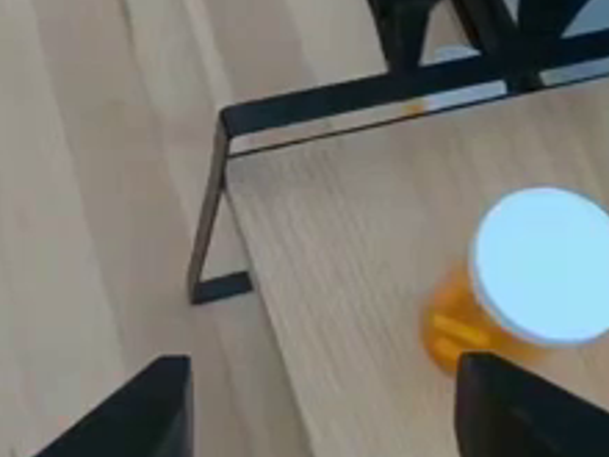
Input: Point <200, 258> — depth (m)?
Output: 0.395 m
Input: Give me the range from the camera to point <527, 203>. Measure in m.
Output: 0.256 m
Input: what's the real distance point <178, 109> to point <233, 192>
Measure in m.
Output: 0.186 m
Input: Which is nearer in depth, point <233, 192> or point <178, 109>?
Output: point <233, 192>
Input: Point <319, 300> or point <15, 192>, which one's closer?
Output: point <319, 300>
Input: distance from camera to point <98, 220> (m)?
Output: 0.450 m
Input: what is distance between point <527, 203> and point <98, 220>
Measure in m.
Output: 0.257 m
